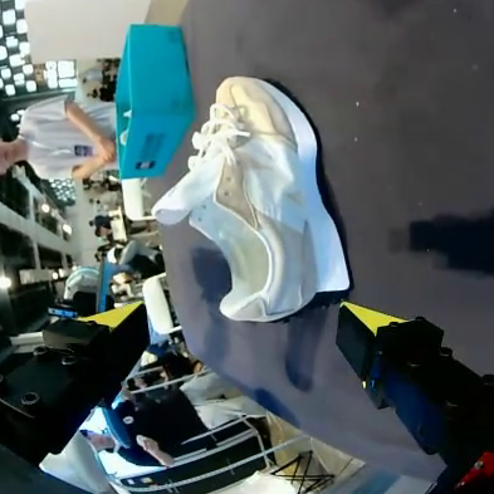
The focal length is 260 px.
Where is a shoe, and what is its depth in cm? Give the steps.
Pixel: (239, 194)
Opposite edges: (154, 215), (300, 191)
Size in pixels = √((300 − 154)² + (215 − 191)²) = 148 px
Real size ≈ 13.7 cm
Depth = focal length × real size ÷ size in pixels = 260 × 13.7 ÷ 148 = 24.1 cm
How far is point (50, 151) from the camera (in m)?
1.072
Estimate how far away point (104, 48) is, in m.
4.696
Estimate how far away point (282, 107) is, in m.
0.261
